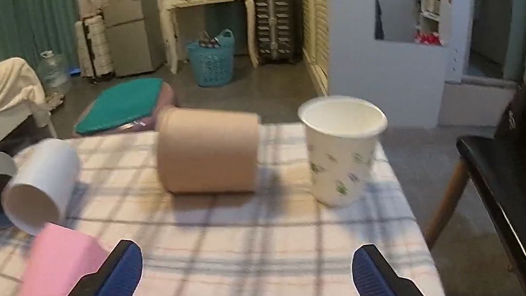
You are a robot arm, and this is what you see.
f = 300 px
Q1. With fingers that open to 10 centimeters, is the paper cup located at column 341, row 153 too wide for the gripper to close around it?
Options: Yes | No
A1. No

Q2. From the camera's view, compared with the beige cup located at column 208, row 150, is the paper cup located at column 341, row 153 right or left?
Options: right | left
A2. right

